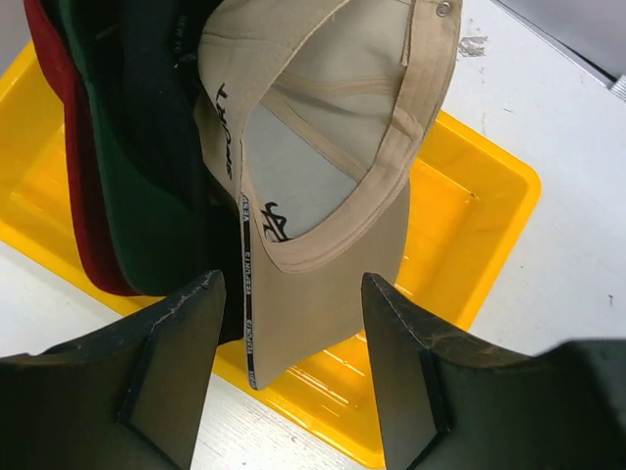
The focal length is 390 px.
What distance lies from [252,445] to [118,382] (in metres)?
0.28

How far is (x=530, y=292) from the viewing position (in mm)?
346

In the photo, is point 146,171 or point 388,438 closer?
point 388,438

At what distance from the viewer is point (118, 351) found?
0.07 m

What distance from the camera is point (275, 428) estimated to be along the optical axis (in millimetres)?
313

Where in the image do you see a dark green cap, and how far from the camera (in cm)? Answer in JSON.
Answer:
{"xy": [136, 195], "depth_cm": 22.4}

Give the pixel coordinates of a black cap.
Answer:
[217,244]

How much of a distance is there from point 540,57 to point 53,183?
0.46 metres

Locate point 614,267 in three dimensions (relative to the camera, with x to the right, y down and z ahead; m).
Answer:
(0.278, 0.030, 0.357)

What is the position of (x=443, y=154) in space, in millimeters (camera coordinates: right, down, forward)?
(107, -66, 320)

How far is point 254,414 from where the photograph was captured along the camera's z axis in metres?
0.31

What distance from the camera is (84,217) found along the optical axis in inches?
8.13

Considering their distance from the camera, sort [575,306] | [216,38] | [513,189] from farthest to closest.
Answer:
[575,306] > [513,189] > [216,38]

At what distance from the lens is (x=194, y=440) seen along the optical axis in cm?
11.3

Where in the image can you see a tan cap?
(333, 127)

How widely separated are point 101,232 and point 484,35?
0.38 metres

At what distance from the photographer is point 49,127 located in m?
0.30

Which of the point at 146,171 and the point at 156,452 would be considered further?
the point at 146,171

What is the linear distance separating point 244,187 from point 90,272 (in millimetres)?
116

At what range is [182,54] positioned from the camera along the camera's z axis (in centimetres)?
18.5
